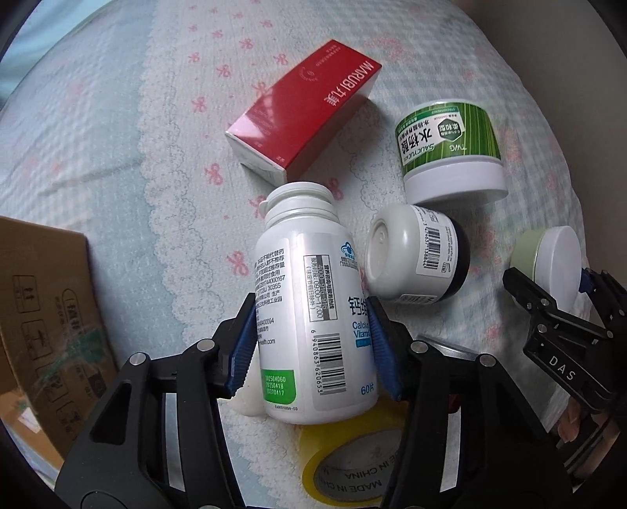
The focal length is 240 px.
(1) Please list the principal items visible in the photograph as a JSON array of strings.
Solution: ["white bottle", "red and white box", "green and white tub", "white jar with a black lid", "pale green jar with a white lid", "roll of yellow tape", "cardboard box", "patterned fabric", "black gripper"]
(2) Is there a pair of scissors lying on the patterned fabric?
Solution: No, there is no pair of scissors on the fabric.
(3) So how far away from us is the red box at [306, 112] in this picture? Use millimeters.
Solution: 117 millimeters.
(4) Depth estimate for the tall white pill bottle at [310, 297], please. Use millimeters.
Solution: 88 millimeters.
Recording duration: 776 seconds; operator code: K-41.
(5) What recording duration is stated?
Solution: The stated recording duration is 776 seconds.
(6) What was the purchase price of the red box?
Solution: The photo cannot show that.
(7) What's the depth to the black lid at [461, 259]? Use millimeters.
Solution: 106 millimeters.
(8) Would you say pixel [505, 325] or the green-labelled white tub at [451, 148] is farther from the camera?
Solution: Pixel [505, 325].
